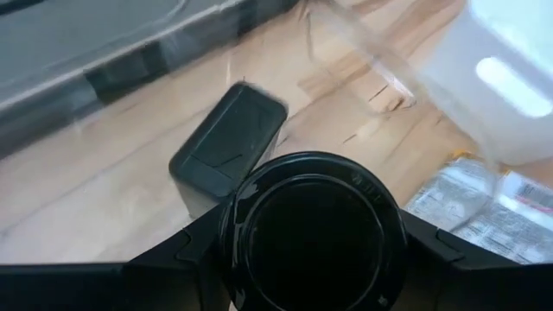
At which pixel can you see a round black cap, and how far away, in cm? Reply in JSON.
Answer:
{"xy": [312, 229], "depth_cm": 6.8}

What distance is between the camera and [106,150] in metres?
0.20

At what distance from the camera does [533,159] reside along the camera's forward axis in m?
0.23

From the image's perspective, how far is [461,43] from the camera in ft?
0.70

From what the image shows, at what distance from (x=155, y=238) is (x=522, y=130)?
281 millimetres

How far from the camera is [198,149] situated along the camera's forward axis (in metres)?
0.12

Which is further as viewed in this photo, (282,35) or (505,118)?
(282,35)

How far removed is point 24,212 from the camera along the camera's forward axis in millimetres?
174

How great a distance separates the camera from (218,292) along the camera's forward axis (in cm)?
7.4

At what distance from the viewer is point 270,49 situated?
10.29 inches

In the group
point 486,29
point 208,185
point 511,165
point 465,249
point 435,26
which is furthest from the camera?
point 435,26

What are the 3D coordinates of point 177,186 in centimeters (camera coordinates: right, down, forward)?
(-4.4, 1.2, 12.3)

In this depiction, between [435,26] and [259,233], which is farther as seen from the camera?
[435,26]

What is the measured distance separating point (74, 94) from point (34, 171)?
0.194ft

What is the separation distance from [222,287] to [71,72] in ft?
0.68

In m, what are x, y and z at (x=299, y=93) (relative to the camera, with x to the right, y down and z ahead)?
(0.019, -0.057, 0.246)

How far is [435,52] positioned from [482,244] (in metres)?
0.16

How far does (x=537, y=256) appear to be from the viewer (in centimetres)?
15.0
